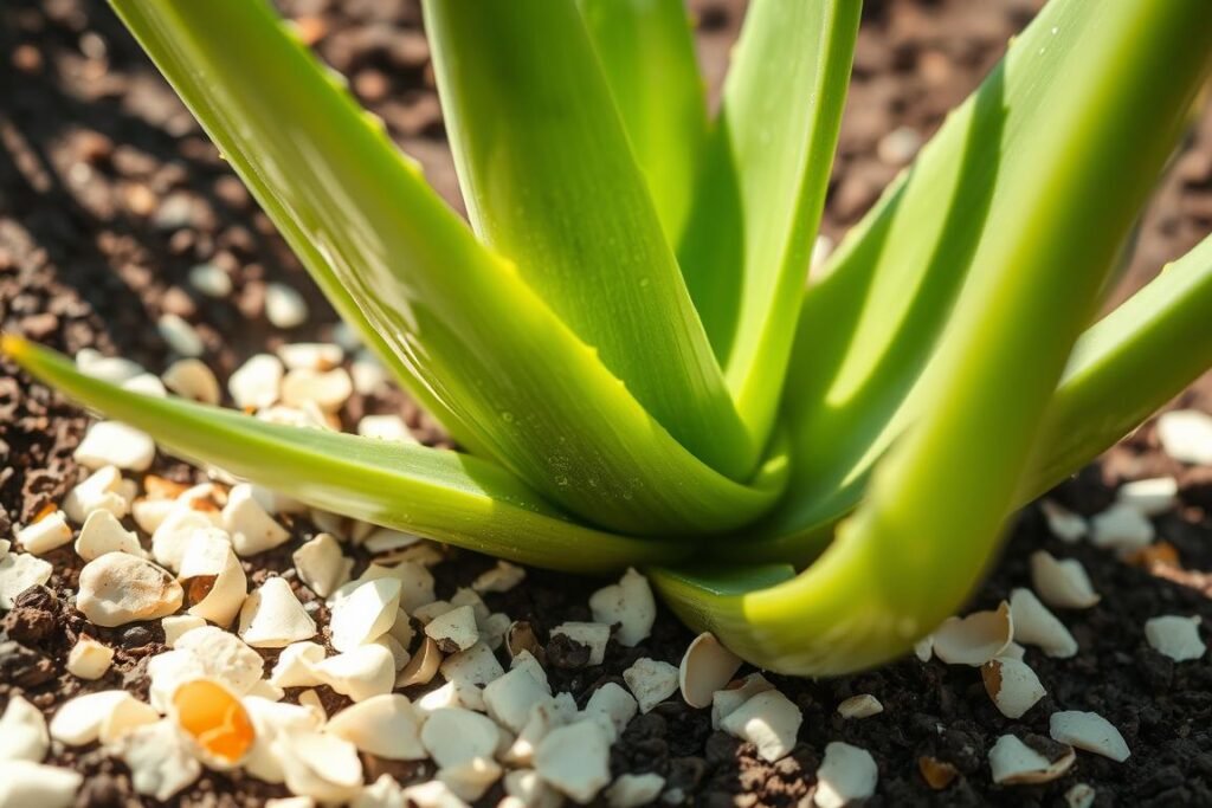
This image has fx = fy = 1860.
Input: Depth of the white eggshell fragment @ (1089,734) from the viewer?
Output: 26.1cm
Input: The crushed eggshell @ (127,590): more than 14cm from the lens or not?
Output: Yes
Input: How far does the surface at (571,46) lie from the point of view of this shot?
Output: 23.2cm
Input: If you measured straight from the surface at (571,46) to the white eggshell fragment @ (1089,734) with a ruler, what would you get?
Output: 12.0cm
